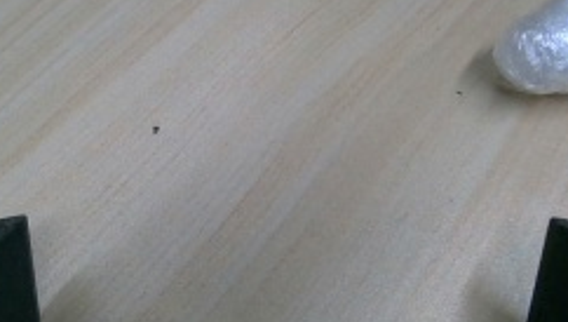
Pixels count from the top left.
[request] For this photo, is the spot at (76,243) or the spot at (48,19) closer to the camera?
[reply] the spot at (76,243)
[request] Along the viewing direction, how far away is the spot at (447,205) (cm)? No need to be exact. Say it as you would aloud.
[reply] eleven centimetres
[request] Tell me the distance from the viewpoint to the spot at (43,144). In cm, please. No need to be exact. Say it as you would aloud.
[reply] eleven centimetres
[request] Give me the range from the camera to the spot at (310,238). In cm, please. No need to be exact. Say it as you would aloud.
[reply] eleven centimetres
[request] Camera distance of the spot at (336,304) (cm)? No need to be exact. Say it as you would aloud.
[reply] ten centimetres
